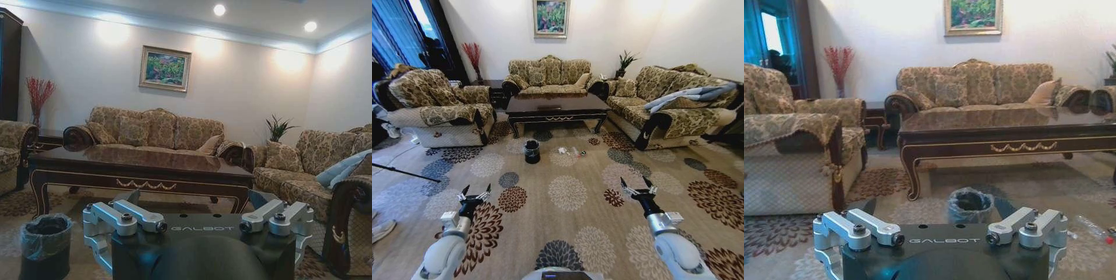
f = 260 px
the bin at <970, 205> range from camera = 1.38 meters
the spot at <1073, 225> depth estimate = 1.47 meters
closer to viewer the spot at <882, 60> vs the table at <1013, 123> = the table at <1013, 123>
the spot at <816, 51> range from camera = 3.50 meters
distant one of the spot at <949, 88>, the spot at <993, 142> = the spot at <949, 88>
